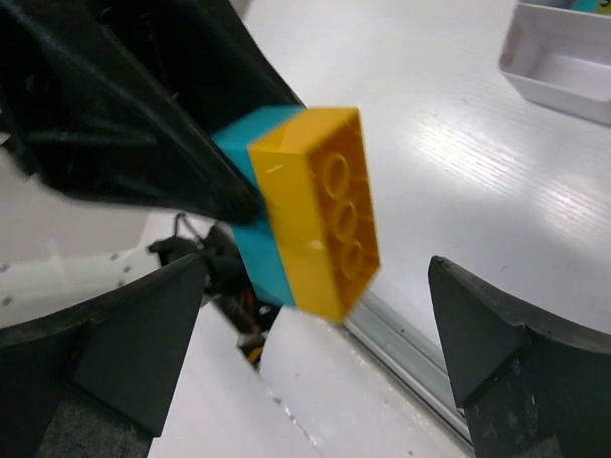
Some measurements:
### Under 17 mm from my fingertips to the teal lego at 255,239?
no

